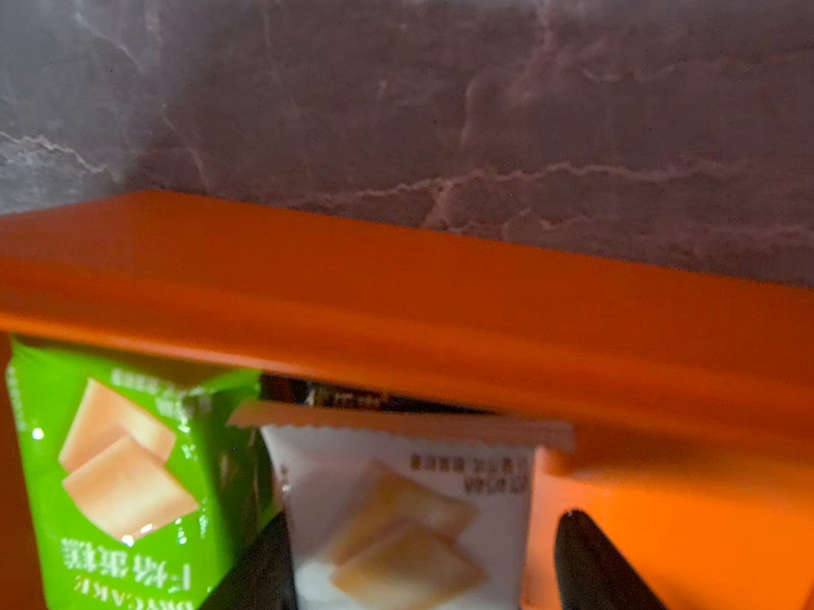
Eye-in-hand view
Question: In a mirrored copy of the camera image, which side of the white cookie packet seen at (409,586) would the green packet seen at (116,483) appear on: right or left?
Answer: Right.

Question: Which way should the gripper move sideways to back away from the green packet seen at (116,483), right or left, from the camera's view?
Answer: Right.

